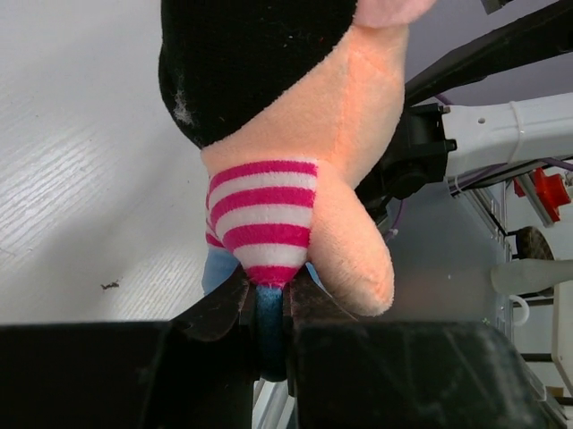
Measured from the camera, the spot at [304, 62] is 10.6 centimeters away.
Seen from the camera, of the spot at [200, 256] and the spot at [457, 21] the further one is the spot at [457, 21].
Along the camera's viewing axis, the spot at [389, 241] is 52.0 centimeters out.
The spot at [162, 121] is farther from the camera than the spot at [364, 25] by 21.7 centimeters.
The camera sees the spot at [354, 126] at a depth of 11.3 centimeters.
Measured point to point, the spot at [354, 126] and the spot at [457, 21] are 57.9 centimeters apart.
